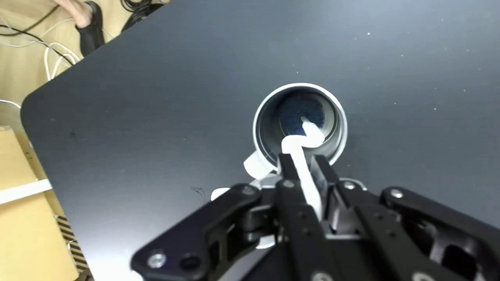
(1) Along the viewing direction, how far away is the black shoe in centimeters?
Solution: 140.3
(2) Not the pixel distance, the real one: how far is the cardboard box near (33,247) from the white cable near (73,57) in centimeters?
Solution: 94.5
